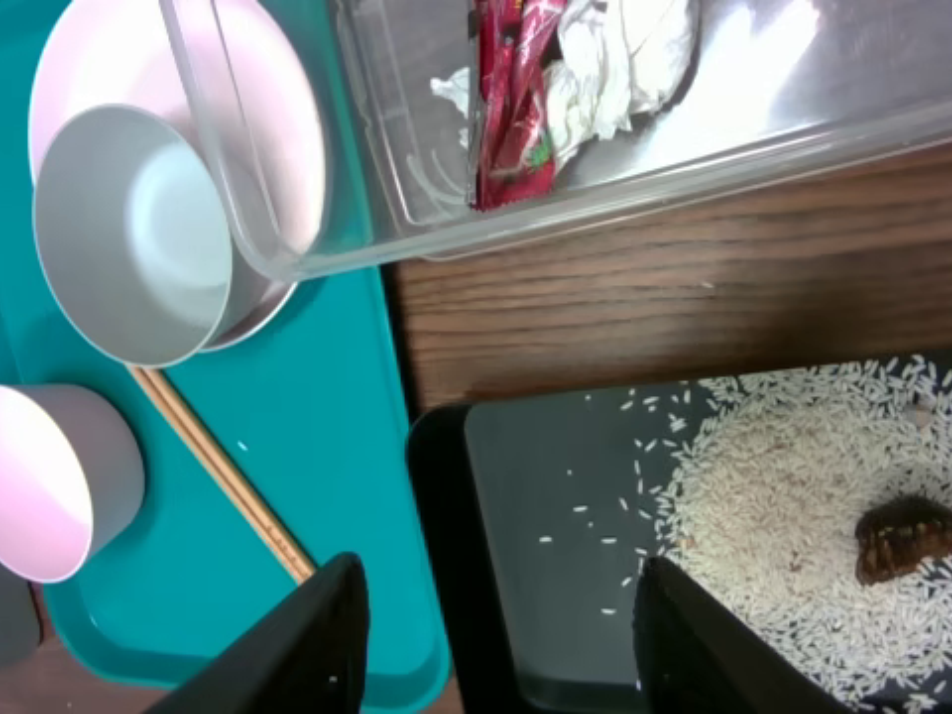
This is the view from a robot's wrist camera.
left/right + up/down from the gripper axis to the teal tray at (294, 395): Left by 111 mm, then down by 93 mm.
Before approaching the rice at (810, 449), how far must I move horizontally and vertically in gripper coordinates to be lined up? Right by 126 mm, then down by 72 mm.
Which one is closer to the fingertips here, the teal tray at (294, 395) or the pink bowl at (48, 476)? The teal tray.
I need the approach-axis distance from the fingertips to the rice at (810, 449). Roughly 150 mm.
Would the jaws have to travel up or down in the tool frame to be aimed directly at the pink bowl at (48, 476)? Down.
